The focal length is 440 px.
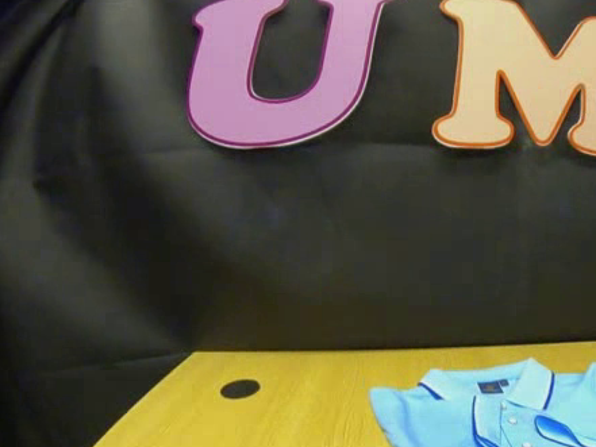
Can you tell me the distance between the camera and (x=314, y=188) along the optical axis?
599mm

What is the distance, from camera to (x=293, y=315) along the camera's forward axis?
1.997 feet

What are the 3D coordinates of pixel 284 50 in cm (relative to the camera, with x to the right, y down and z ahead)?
(-5.2, -28.4, 60.1)

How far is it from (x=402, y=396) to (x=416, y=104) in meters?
0.425

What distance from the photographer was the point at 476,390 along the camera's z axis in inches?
15.93

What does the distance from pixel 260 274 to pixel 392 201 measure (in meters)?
0.215

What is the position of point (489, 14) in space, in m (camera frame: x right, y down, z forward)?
(0.226, -0.372, 0.544)

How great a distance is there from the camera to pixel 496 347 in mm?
543

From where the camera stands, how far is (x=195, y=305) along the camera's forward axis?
63.9cm

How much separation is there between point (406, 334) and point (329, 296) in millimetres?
125

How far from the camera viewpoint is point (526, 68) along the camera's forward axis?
21.02 inches

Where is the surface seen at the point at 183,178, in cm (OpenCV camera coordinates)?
(-17.8, -8.1, 63.4)

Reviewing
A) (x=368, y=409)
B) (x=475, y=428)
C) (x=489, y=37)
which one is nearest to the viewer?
(x=475, y=428)

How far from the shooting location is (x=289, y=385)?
0.505m

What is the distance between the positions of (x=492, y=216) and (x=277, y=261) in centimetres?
30.5

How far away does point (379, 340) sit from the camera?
22.92 inches

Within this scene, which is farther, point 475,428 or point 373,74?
point 373,74

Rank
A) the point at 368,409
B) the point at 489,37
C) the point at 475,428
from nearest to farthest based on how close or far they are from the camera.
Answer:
1. the point at 475,428
2. the point at 368,409
3. the point at 489,37

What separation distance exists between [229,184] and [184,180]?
74mm

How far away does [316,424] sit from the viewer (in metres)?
0.402

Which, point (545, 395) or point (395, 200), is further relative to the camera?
point (395, 200)

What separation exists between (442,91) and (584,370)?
471mm

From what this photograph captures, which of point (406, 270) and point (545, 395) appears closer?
point (545, 395)
